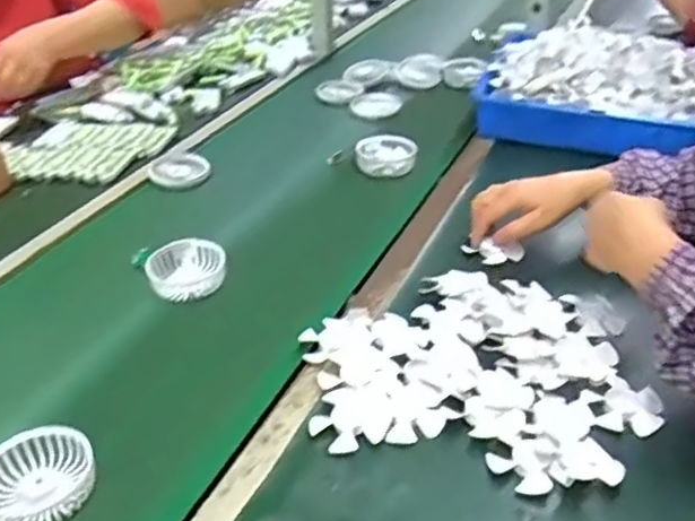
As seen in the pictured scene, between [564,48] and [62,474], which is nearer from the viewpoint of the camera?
[62,474]

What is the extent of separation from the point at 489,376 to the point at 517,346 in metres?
0.050

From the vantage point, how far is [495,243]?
843 millimetres

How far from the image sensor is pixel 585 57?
1157mm

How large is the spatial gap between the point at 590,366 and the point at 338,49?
3.555 feet

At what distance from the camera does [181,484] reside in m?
0.772

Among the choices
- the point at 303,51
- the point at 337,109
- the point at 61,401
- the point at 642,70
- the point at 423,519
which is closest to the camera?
the point at 423,519

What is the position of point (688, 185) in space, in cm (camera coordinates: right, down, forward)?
(40.5, -8.8, 83.7)

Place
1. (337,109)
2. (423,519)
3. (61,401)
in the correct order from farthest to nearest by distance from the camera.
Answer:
(337,109) > (61,401) > (423,519)

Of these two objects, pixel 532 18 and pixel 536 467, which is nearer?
pixel 536 467

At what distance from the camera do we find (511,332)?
69.5cm

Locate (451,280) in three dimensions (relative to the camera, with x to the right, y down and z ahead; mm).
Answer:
(114, 23, 771)

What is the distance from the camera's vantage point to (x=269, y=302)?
84.1 centimetres

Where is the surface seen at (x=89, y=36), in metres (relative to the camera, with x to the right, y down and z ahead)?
(-0.427, -0.370, 1.183)

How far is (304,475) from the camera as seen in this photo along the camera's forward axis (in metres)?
0.570

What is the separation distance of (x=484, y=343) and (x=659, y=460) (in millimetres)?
188

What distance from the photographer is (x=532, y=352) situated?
679 mm

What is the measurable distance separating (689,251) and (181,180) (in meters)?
0.717

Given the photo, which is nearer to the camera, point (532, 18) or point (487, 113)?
point (487, 113)

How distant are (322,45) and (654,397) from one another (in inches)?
41.40

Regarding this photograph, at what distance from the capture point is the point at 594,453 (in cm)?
57.4

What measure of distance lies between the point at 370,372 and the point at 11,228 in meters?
0.542

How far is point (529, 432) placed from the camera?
60.1 centimetres
